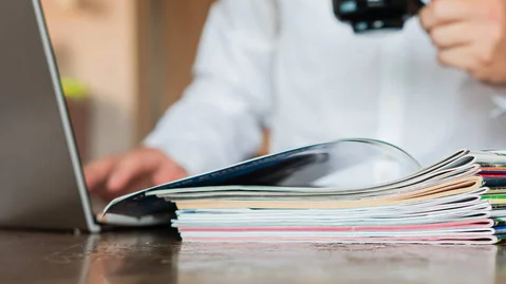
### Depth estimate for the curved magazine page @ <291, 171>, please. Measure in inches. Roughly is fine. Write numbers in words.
thirty-six inches

